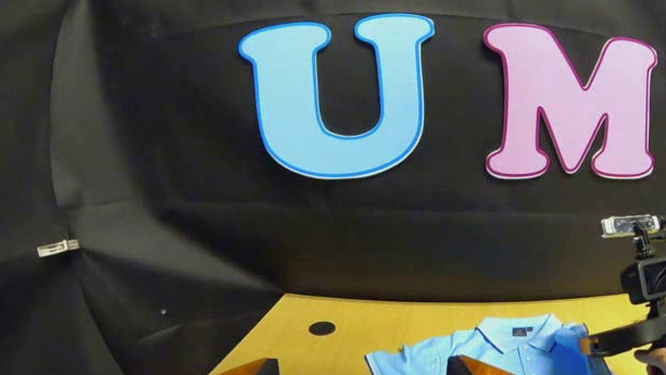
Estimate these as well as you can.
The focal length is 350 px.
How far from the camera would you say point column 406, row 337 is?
About 60.1cm.
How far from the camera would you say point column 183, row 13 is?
About 57.5cm.
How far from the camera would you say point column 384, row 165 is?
About 59.3cm.
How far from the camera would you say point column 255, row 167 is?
About 65.4cm.
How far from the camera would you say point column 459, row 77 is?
About 53.1cm.
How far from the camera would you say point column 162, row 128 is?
About 65.8cm.
